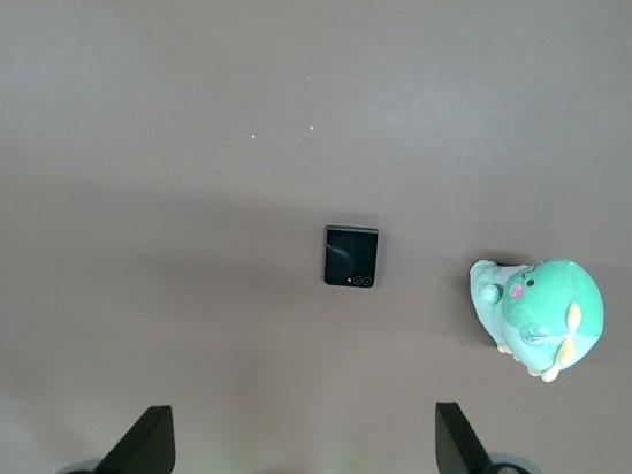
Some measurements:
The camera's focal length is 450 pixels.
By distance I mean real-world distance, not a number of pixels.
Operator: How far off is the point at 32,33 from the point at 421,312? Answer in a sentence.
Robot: A straight line from the point at 421,312 to the point at 32,33 would be 661 millimetres long.
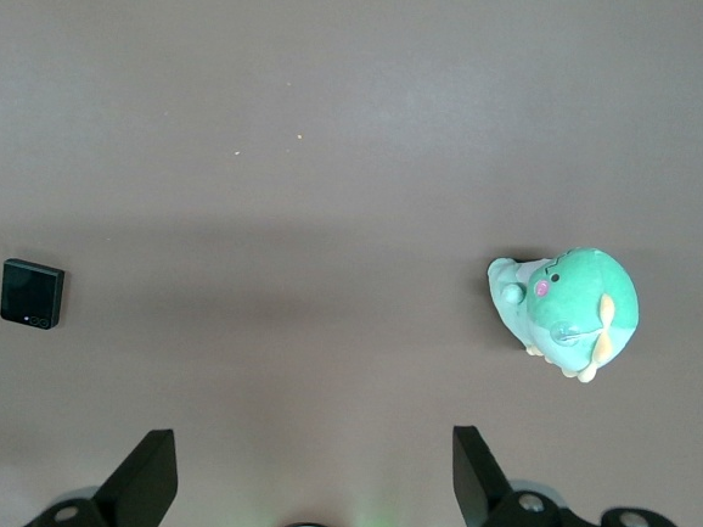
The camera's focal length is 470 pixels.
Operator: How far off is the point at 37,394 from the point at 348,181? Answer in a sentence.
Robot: A straight line from the point at 348,181 to the point at 37,394 would be 540 millimetres long.
